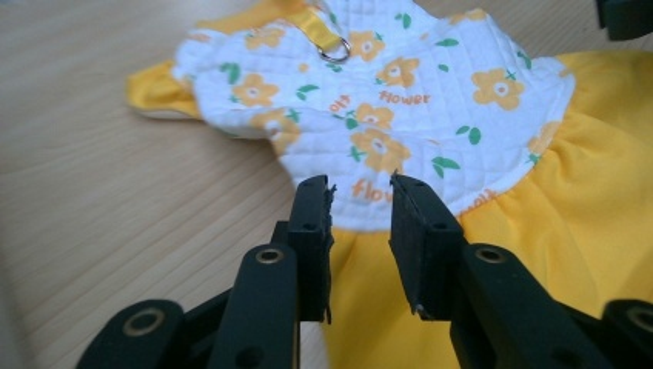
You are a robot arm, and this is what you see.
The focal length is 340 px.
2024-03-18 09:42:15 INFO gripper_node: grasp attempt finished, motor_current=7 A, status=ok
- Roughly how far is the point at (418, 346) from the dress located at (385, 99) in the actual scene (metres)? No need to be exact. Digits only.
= 0.14
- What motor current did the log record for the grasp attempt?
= The log recorded a motor current of 7 A.
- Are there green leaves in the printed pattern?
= Yes, small green leaves are printed among the flowers.
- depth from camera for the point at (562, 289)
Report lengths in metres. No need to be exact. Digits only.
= 0.14
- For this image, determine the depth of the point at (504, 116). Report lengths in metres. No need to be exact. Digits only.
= 0.18
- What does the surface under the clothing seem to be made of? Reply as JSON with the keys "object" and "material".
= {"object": "surface", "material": "wood or wood-look laminate"}
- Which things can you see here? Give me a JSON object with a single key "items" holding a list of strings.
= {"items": ["yellow and white floral dress", "metal ring on a yellow strap", "black gripper jaws", "light wood-grain surface"]}
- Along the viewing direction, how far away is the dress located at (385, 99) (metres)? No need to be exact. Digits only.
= 0.20
